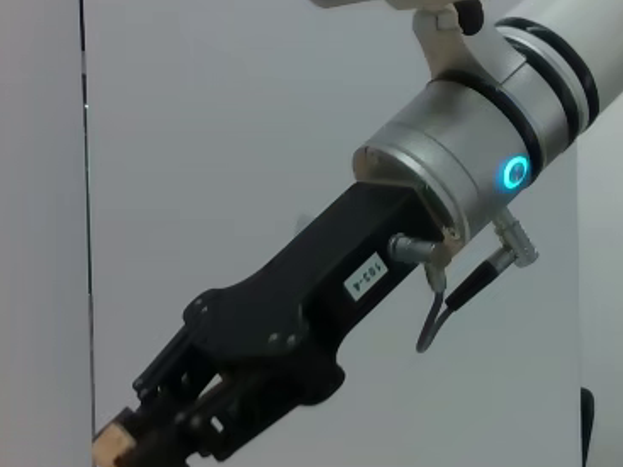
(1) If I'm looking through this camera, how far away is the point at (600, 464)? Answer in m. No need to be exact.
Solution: approx. 2.42 m
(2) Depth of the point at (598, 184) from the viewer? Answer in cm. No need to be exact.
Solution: approx. 243 cm
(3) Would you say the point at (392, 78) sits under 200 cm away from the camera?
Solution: yes
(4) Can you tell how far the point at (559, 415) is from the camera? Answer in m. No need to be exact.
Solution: approx. 0.78 m
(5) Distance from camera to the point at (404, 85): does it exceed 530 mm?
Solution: yes
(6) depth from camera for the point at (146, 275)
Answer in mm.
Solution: approx. 867 mm
